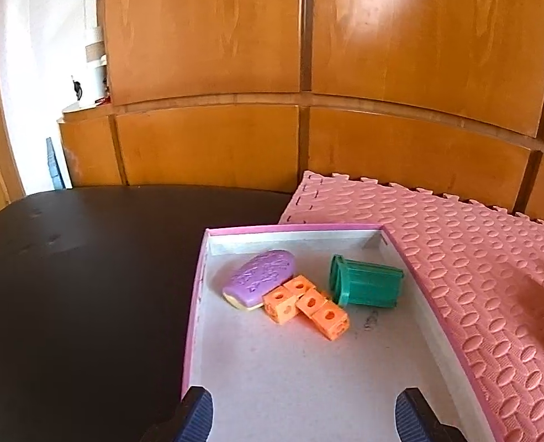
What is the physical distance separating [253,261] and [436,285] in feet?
0.597

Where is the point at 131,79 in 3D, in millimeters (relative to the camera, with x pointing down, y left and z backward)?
(-280, 263, -567)

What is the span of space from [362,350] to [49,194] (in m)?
0.784

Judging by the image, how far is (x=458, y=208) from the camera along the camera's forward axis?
1.507 ft

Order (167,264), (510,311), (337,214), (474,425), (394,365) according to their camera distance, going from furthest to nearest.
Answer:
(337,214)
(167,264)
(510,311)
(394,365)
(474,425)

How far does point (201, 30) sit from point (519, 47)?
1.583 feet

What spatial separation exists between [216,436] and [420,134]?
482mm

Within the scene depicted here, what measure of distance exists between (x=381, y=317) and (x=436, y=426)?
198 mm

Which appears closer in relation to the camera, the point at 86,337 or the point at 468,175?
the point at 86,337

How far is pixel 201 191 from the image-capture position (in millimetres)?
586

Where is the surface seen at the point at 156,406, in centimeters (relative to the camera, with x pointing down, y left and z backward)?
(13.5, 9.2, -22.0)

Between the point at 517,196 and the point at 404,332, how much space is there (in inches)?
15.60

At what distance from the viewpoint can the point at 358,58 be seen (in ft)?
1.487

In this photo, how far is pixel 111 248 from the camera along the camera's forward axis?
0.440m

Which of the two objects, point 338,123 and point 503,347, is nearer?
point 503,347

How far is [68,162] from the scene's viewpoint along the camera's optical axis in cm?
73.8

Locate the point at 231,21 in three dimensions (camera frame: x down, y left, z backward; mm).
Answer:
(-323, 70, -474)

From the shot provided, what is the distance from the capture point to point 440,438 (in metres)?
0.069

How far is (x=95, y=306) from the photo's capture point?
1.098 ft

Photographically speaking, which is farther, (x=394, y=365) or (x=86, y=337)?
(x=86, y=337)

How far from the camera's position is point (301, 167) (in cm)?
56.6

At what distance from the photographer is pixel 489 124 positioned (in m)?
0.433

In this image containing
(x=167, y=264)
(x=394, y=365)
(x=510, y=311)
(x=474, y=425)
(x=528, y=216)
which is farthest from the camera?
(x=528, y=216)
